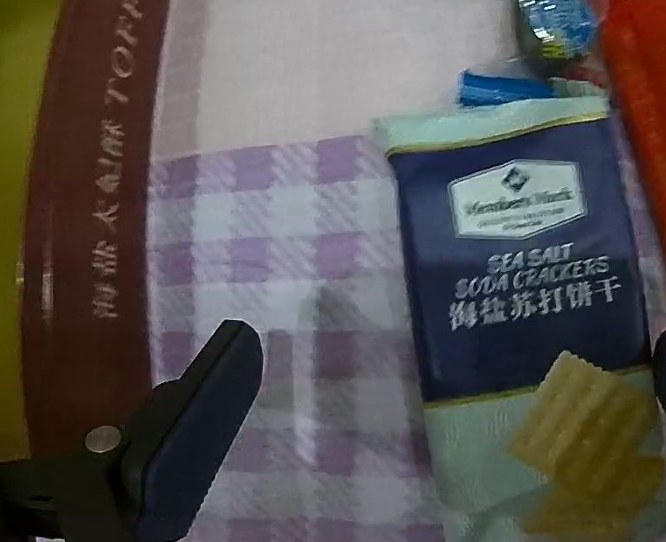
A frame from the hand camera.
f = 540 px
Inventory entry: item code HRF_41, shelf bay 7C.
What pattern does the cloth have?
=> The cloth has a purple and white checked pattern.
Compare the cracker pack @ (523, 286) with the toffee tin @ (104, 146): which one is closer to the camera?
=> The cracker pack
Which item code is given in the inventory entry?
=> The item code is HRF_41.
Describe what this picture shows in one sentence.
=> A dark gripper is reaching over a checked cloth toward a packet of sea salt soda crackers, with other colourful packages around the edges.
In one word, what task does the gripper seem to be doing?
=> Grasping
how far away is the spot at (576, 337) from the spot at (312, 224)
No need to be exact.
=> Roughly 0.07 metres
